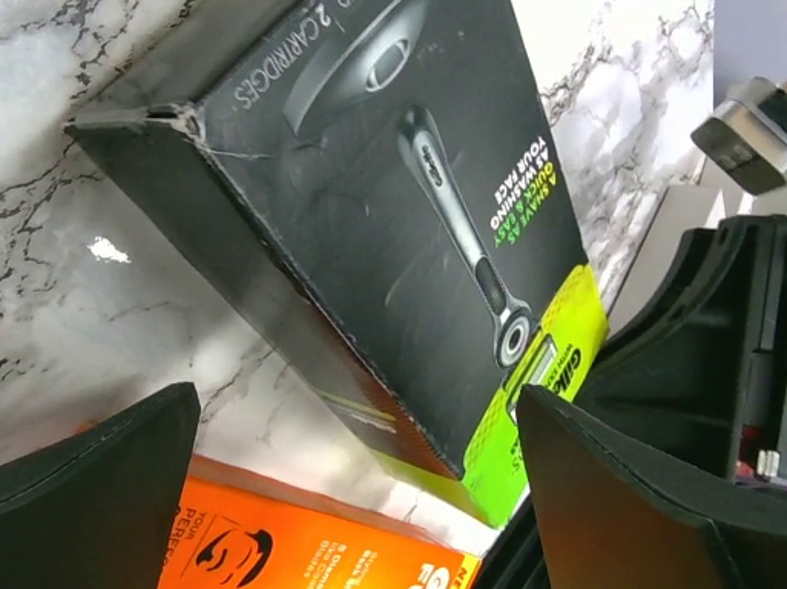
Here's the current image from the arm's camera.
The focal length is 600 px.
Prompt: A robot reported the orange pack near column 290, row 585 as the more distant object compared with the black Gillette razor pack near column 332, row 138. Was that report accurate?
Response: Yes

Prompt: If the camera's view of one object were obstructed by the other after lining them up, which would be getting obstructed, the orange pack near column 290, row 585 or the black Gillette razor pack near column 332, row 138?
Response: The orange pack

